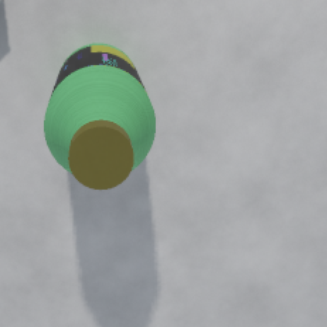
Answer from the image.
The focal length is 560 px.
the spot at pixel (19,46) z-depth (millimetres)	421
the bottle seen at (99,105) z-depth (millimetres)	281
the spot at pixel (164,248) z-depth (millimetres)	485
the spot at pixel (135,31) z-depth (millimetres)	428
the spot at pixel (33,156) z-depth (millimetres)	447
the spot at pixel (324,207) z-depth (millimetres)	490
